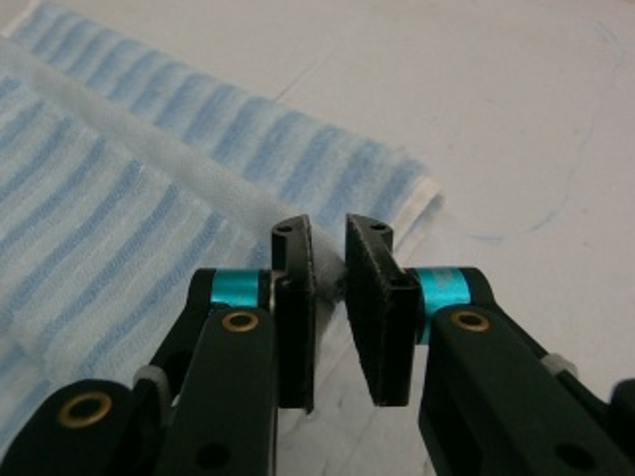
Behind pixel x=268, y=312, at a greater camera distance, sits the towel near x=62, y=199, by 0.093 metres.
Of pixel x=493, y=316 and pixel x=403, y=131, the one in front from the camera's view is pixel x=493, y=316.
The picture puts pixel x=445, y=82 at a depth of 0.219 metres.
Pixel x=32, y=149 and pixel x=413, y=296 differ in depth, and the closer of them is pixel x=413, y=296.
